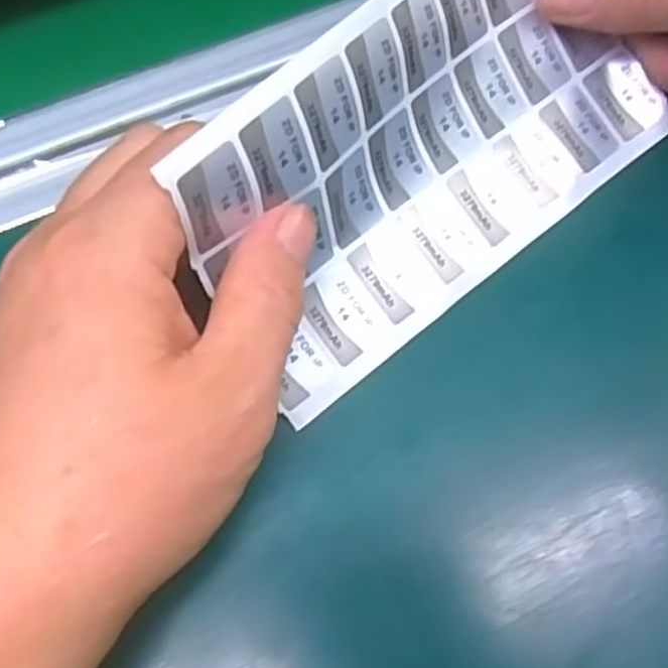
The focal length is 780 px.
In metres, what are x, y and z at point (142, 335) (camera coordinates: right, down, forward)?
(-0.039, 0.000, 0.157)

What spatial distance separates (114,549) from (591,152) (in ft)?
0.608

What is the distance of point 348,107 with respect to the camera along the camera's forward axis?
20.2 centimetres

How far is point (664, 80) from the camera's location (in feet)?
0.803

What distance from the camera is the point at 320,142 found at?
19.9cm

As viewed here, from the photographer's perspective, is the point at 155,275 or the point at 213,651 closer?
the point at 155,275

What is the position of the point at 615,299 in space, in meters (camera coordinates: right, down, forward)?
(0.088, -0.011, 0.247)

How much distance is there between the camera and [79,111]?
10.11 inches

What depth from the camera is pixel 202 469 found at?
0.160 meters

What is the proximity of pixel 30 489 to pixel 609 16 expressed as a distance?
20.5cm

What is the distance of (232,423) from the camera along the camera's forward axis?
0.536ft

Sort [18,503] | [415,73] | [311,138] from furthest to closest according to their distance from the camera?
1. [415,73]
2. [311,138]
3. [18,503]

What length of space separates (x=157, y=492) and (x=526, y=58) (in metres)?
0.174

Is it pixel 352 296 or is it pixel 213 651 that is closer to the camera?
pixel 213 651

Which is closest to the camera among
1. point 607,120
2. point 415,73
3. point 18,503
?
point 18,503

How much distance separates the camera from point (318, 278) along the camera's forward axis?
0.721ft

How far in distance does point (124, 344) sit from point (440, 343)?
10.6cm

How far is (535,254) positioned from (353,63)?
3.28 inches

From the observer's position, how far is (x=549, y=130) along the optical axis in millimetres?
243

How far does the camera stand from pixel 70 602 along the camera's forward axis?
5.79 inches

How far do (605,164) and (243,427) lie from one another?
0.498ft

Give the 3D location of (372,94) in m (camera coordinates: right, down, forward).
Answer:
(0.010, -0.064, 0.208)

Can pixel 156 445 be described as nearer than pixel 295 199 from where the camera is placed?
Yes
